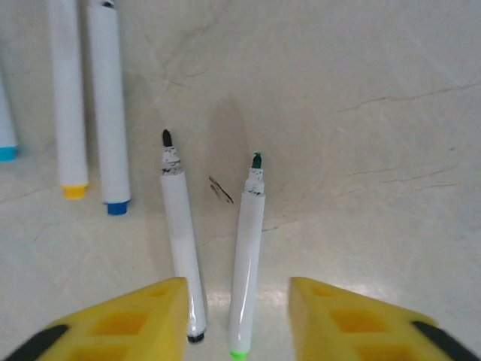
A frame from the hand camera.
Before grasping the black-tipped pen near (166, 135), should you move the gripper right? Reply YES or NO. NO
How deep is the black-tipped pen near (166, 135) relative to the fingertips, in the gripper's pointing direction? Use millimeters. 37 millimeters
